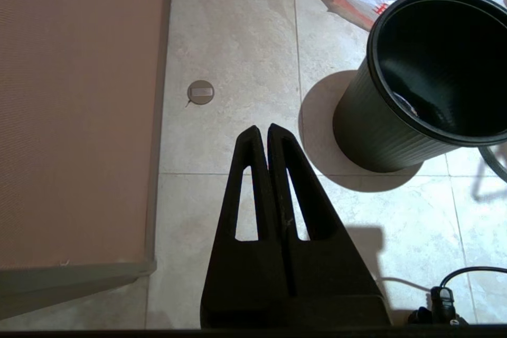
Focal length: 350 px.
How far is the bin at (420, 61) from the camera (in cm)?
51.6
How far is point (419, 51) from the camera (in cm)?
65.1
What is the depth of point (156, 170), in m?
0.696
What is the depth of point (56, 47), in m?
0.313
